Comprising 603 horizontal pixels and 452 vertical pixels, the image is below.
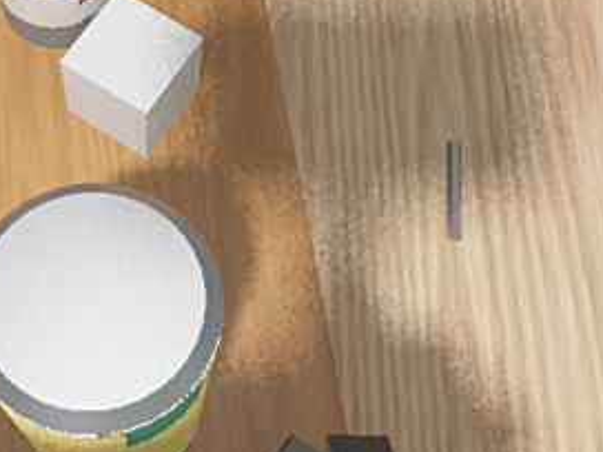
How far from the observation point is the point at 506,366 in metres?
0.337

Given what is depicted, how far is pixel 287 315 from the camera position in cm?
33.1

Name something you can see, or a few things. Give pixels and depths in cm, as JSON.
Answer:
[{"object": "can", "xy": [96, 331], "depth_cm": 18.4}]

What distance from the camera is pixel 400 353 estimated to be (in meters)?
0.333

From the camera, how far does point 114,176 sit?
0.340m

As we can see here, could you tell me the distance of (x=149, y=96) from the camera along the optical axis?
31.5cm

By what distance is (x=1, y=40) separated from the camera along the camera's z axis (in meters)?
0.353
